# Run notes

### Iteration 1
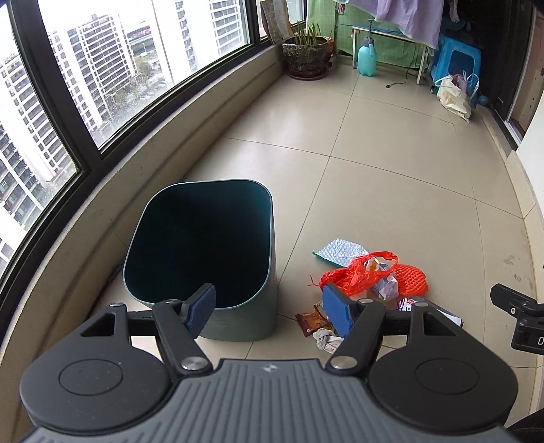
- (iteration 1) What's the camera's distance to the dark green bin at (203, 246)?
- Roughly 533 mm from the viewpoint.

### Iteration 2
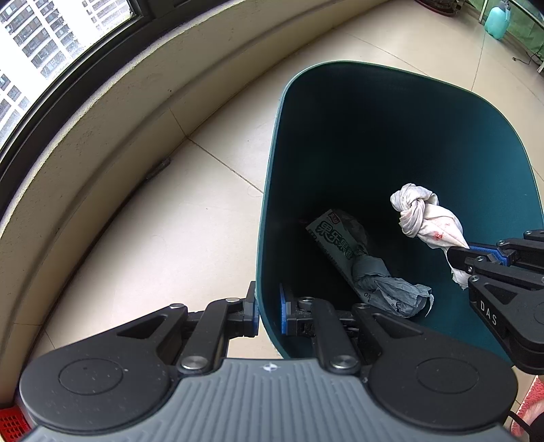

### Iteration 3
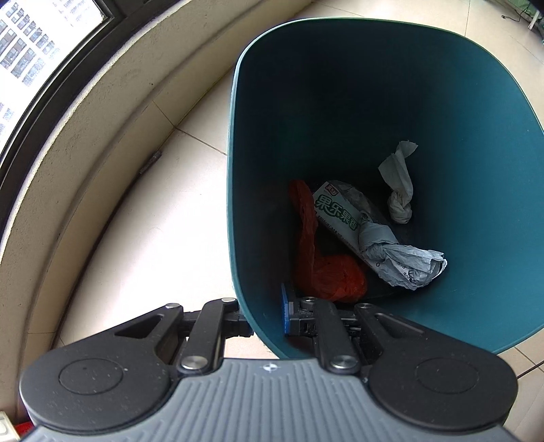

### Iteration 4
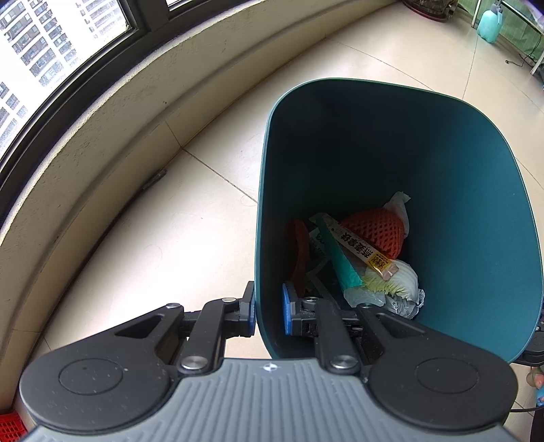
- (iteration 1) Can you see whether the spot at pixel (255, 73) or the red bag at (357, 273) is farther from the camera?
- The spot at pixel (255, 73), by depth.
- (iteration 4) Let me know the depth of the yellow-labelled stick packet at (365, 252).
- About 345 mm from the camera.
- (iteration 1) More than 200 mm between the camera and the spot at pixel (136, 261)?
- yes
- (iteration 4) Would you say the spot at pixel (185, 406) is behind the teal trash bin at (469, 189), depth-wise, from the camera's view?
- no
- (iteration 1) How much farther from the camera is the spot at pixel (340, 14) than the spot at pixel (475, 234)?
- Looks like 657 mm.
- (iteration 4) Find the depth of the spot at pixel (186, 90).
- The camera is 478 mm from the spot at pixel (186, 90).
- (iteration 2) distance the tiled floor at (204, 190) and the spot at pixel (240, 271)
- Somewhere around 177 mm.
